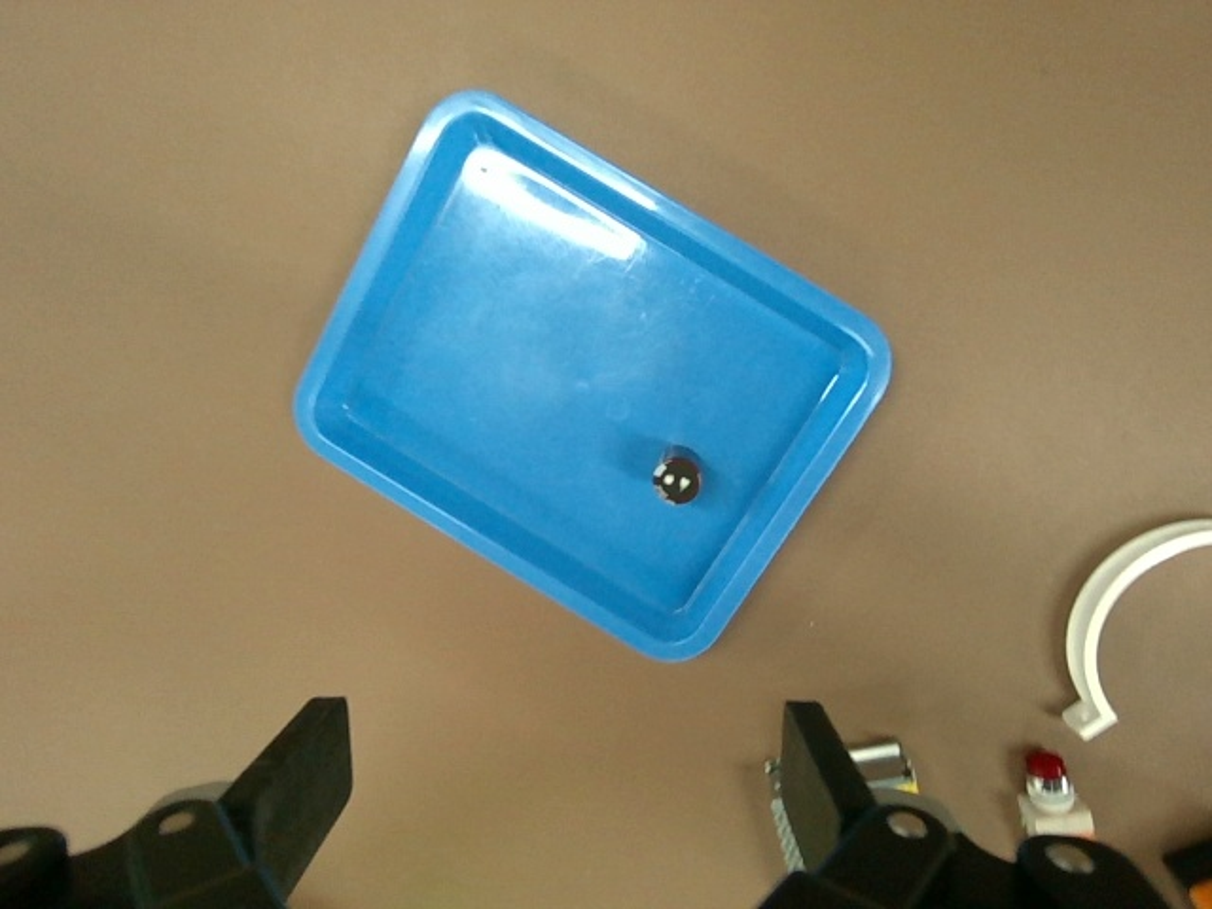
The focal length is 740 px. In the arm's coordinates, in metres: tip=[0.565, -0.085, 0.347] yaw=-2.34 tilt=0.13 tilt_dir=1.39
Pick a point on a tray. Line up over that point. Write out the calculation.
Tray: pixel (514, 362)
Spot straight below the gripper: (651, 471)
Gap right in the picture ≈ -0.094 m
Gap up in the picture ≈ 0.077 m
Picture right, in the arm's axes = (cos(yaw), sin(yaw)) = (cos(-2.34), sin(-2.34)) = (-0.696, -0.718)
Picture up, in the arm's axes = (-sin(yaw), cos(yaw)) = (0.718, -0.696)
Move = gap right · picture right + gap up · picture up = -0.094 · (-0.696, -0.718) + 0.077 · (0.718, -0.696) = (0.121, 0.014) m
New position = tip + move = (0.565, -0.085) + (0.121, 0.014) = (0.686, -0.071) m
Length of the move = √(0.121² + 0.014²) = 0.122 m
Already lined up (within 0.02 m)? 0.122 ≥ 0.02, so no
